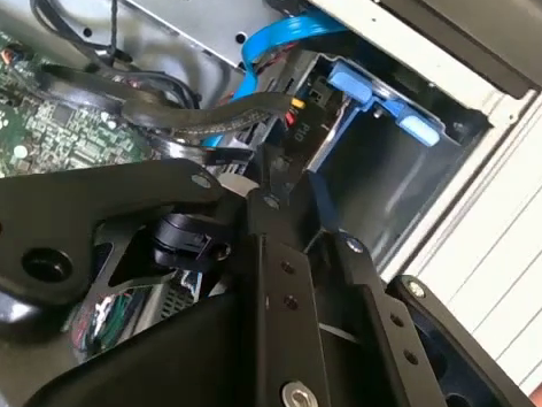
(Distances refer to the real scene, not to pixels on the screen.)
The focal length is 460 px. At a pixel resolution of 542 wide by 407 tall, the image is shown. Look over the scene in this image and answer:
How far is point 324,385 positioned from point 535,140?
0.335 metres

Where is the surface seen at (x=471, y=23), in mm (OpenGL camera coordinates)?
(67, 60, -150)

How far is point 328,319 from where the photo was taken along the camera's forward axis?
11.0 centimetres

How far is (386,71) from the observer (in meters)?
0.170

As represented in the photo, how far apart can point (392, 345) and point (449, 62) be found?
4.30 inches

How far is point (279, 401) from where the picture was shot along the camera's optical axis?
0.213ft

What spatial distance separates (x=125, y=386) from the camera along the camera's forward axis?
65mm

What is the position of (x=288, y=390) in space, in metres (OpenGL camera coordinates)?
(0.003, -0.028, -0.067)

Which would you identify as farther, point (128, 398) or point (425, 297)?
point (425, 297)

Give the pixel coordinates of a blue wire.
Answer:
(284,40)

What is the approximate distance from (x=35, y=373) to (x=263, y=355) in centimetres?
3.4

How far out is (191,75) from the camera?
1.013ft

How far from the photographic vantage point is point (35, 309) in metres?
0.065

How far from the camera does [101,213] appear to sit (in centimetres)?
8.7

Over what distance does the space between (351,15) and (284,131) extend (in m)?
0.049

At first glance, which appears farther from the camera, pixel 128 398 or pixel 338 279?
pixel 338 279

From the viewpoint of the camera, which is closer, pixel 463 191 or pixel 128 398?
pixel 128 398

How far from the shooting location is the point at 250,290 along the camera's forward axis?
8.8 centimetres
